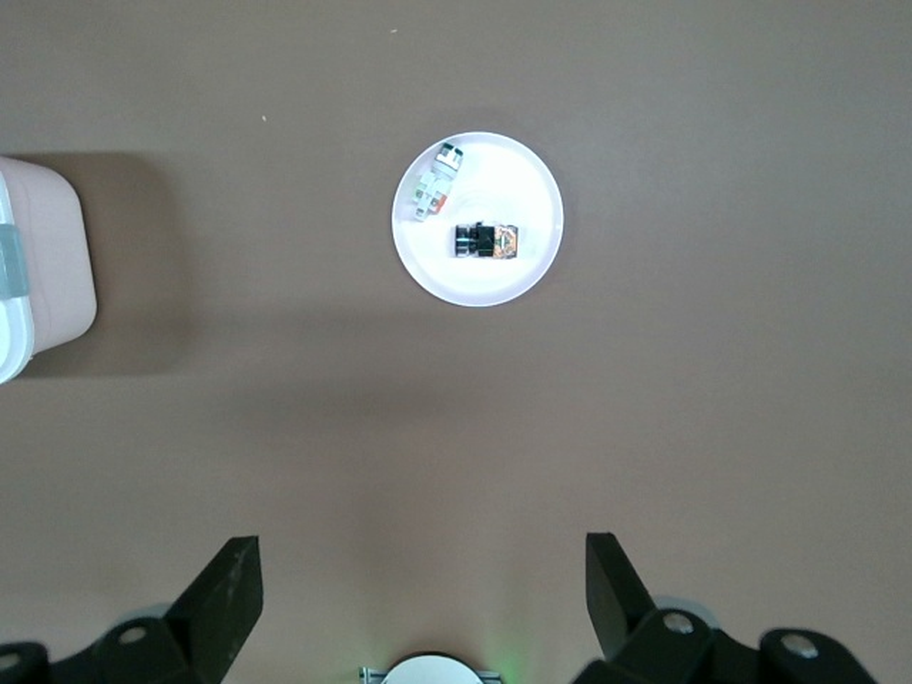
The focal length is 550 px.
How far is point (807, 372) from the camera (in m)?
0.626
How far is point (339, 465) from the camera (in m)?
0.675
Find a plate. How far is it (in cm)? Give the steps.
Location: (502, 185)
Endpoints: (477, 133), (477, 305)
Apparent span = 305 - 133 = 172 px
Physical span ≈ 18.3 cm
Depth = focal length · physical span / apparent span = 550 · 18.3 / 172 = 58.5 cm
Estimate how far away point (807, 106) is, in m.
0.568
